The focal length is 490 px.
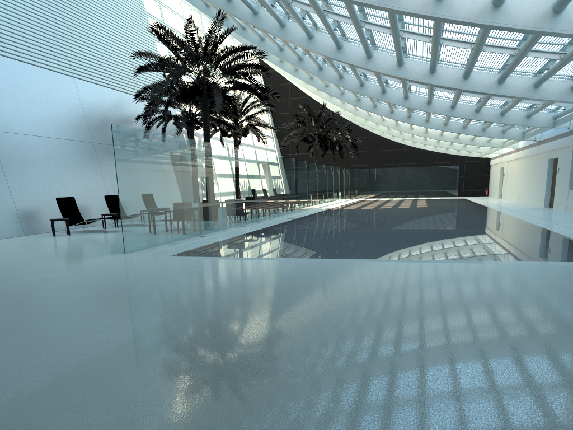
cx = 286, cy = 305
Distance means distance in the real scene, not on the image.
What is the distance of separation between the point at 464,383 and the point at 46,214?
1654 cm

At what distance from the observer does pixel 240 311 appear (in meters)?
5.43

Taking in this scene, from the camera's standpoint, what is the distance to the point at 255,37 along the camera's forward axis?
21.0 meters

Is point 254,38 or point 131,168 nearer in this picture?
point 131,168

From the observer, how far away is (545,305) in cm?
537

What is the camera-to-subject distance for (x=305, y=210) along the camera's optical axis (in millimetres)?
26967

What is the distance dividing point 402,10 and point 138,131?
5.94 m

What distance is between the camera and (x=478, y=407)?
299 cm

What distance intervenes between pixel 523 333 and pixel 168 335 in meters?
3.26

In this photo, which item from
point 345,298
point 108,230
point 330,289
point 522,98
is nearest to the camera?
point 345,298

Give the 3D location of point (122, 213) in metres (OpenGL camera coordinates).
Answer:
(-3.50, 1.98, -10.39)

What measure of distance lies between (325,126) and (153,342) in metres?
33.1

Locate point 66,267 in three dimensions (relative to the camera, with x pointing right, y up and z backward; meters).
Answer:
(-3.98, 0.69, -8.83)

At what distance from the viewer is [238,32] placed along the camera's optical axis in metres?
21.2

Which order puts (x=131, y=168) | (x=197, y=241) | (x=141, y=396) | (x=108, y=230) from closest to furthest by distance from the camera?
(x=141, y=396) → (x=131, y=168) → (x=197, y=241) → (x=108, y=230)

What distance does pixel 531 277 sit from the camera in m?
6.92

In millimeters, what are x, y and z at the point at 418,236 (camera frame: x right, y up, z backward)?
(3486, 1832, -12905)

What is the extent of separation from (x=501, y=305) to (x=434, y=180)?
39949 mm

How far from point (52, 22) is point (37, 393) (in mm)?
20281

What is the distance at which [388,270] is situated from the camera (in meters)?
7.79

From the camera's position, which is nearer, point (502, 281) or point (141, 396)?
point (141, 396)

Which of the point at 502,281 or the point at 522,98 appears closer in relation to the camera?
the point at 502,281

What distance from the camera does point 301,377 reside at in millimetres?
3535
